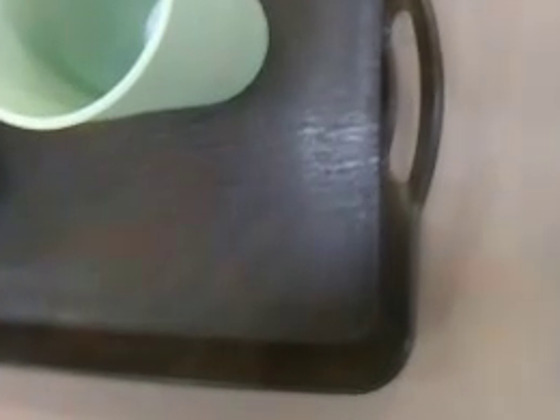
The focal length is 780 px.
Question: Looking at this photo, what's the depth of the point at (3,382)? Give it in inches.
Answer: Its depth is about 16.3 inches.

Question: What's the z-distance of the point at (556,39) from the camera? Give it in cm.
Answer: The point at (556,39) sits about 36.6 centimeters away.

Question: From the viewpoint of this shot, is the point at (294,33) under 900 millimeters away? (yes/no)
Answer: Yes

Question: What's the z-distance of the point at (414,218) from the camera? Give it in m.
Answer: 0.379 meters.

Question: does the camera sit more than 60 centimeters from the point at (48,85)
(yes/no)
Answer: No

